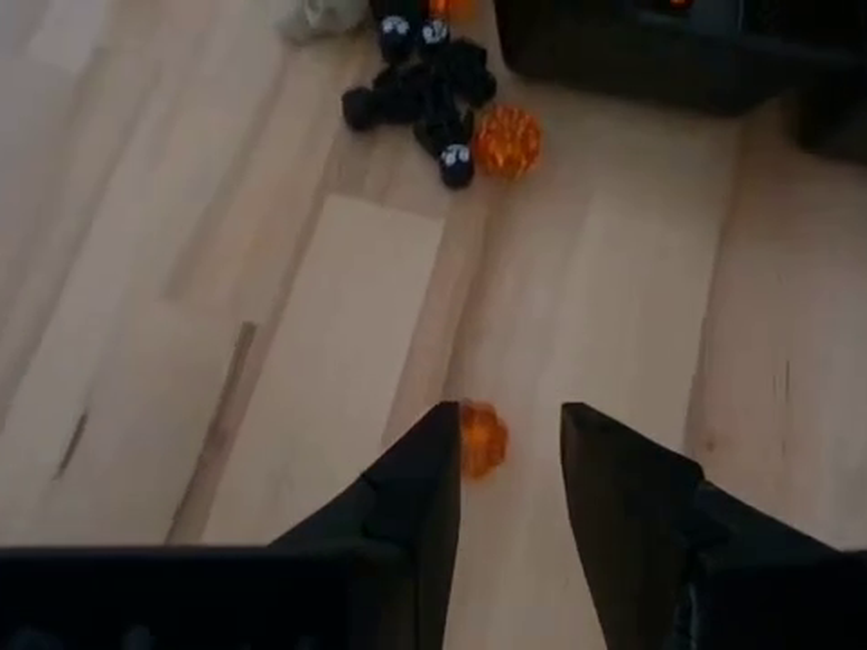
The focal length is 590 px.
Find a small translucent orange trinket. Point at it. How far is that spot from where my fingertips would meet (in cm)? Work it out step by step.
Where the fingertips would meet: at (526, 432), depth ≈ 11.0 cm
Small translucent orange trinket: at (481, 425), depth ≈ 18.4 cm
Ahead = object depth − fingertip depth = 18.4 − 11.0 = 7.4 cm
Right of the fingertips ≈ -0.7 cm
Down from the fingertips ≈ 1.1 cm
Distance = √(ahead² + right² + down²) = √(7.4² + (-0.7)² + 1.1²) = 7.5 cm
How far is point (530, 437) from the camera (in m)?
0.187
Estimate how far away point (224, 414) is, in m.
0.183
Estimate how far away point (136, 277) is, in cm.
19.1
